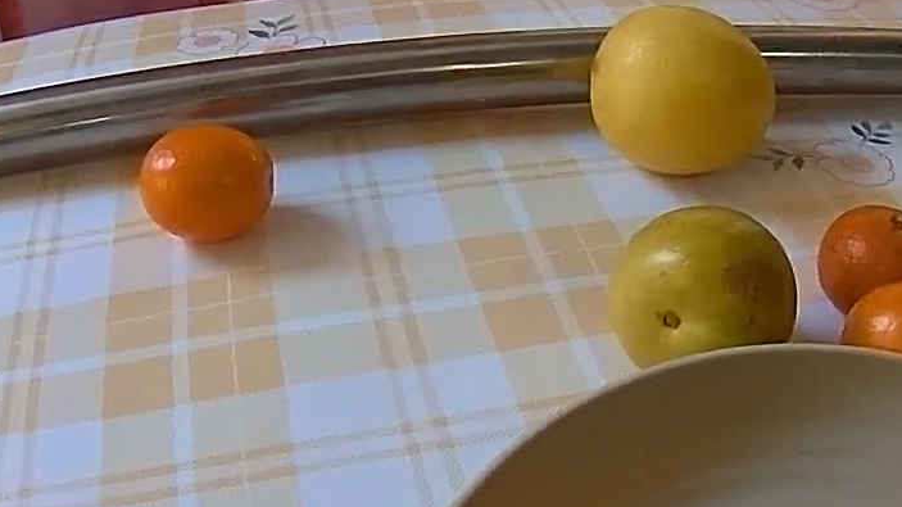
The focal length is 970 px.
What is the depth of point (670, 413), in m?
0.209
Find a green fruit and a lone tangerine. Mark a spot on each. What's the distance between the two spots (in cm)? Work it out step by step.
Green fruit: pixel (702, 286), depth ≈ 21.9 cm
Lone tangerine: pixel (205, 182), depth ≈ 25.9 cm
Difference in the image plane ≈ 13.8 cm
Depth difference = 25.9 − 21.9 = 4.0 cm
Distance = √(difference in the image plane² + depth difference²) = √(13.8² + 4.0²) = 14.4 cm
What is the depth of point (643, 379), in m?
0.207
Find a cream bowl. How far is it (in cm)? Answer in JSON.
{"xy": [771, 464], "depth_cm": 21.7}
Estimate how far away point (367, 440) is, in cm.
22.9
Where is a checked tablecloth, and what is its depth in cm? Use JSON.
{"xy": [53, 412], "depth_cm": 22.6}
